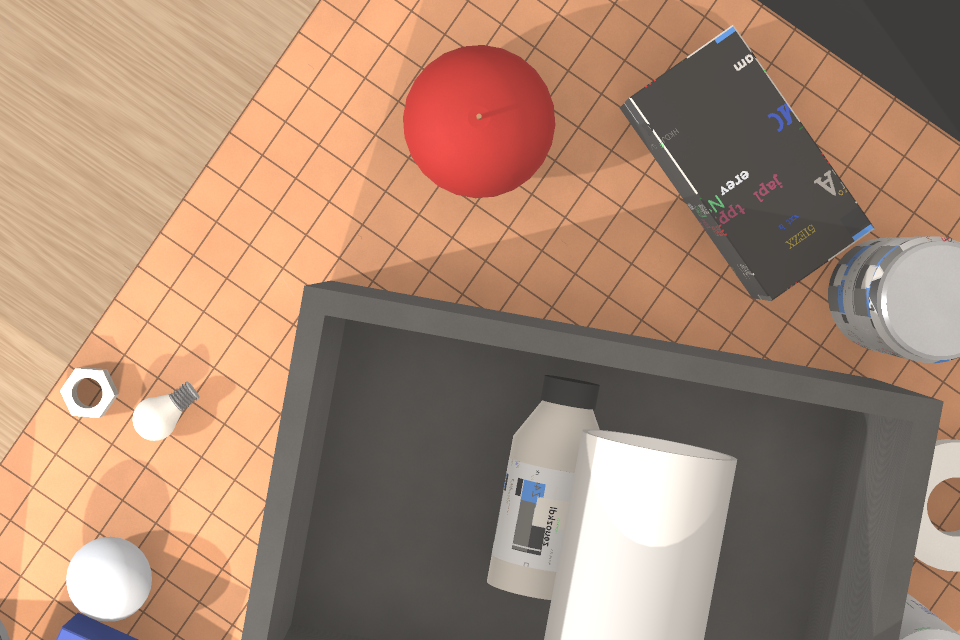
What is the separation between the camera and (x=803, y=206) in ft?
3.428

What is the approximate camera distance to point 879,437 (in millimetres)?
1024

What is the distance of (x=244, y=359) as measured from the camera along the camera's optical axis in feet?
3.687

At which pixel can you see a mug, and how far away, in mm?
[640,539], 1013 mm

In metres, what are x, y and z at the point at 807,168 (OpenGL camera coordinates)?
(0.166, 0.077, -1.044)

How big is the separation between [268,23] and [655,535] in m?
0.956

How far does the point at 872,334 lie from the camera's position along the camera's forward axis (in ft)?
3.339

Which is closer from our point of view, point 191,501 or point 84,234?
point 191,501

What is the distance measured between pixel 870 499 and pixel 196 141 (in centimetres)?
97.8

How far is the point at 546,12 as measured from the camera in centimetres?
111.7

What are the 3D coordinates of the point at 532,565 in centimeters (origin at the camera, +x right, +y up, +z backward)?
(2.7, -12.8, -107.3)

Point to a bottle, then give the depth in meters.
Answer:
[540, 488], 1.073 meters

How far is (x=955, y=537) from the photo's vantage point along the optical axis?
110.7 cm

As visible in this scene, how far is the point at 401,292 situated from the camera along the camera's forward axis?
1122mm

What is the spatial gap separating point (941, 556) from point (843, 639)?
0.113 m

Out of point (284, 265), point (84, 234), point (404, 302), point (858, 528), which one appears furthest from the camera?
point (84, 234)

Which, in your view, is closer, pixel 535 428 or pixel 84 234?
pixel 535 428

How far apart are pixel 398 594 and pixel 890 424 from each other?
0.289 m

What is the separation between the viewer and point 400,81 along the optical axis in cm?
111.9
